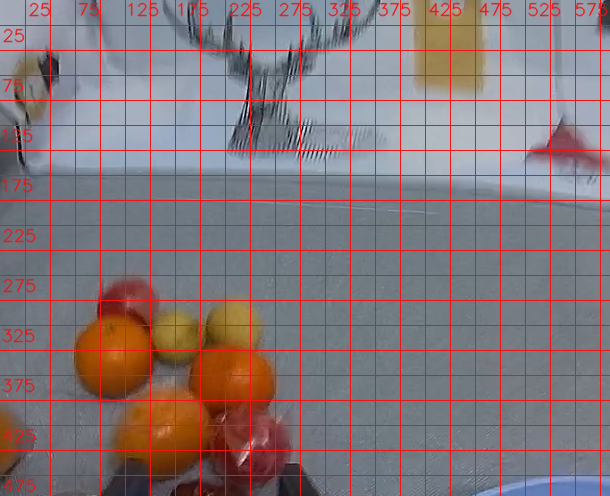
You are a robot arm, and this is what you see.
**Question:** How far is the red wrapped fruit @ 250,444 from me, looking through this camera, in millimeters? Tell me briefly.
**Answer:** Somewhere near 201 millimetres.

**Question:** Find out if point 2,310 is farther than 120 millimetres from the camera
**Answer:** yes

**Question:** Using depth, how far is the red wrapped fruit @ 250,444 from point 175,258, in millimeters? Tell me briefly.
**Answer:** My estimate is 158 millimetres.

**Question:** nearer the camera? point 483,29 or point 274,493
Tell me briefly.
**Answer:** Point 274,493, I think.

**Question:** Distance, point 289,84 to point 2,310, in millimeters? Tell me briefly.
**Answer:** That's roughly 299 millimetres.

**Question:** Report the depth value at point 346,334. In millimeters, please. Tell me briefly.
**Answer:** Roughly 279 millimetres.

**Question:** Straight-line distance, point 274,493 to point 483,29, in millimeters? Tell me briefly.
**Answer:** 413 millimetres

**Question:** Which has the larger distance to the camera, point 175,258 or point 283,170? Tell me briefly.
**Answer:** Point 283,170 is more distant.

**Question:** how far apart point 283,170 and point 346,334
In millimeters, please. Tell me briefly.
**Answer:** They're about 171 millimetres apart.

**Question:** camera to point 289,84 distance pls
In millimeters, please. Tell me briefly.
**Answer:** Depth: 476 millimetres.

